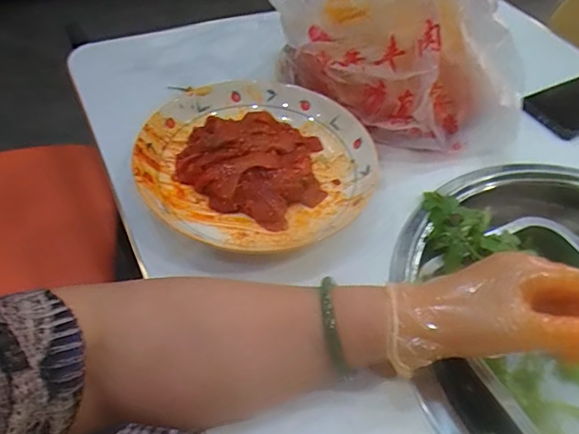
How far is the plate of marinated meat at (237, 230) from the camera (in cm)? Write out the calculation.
Endpoints: (131, 167), (378, 167)
Physical span ≈ 24.6 cm
Apparent span = 378 - 131 = 247 px
Focal length ≈ 460 px
Depth = focal length * physical span / apparent span = 460 * 24.6 / 247 = 45.8 cm
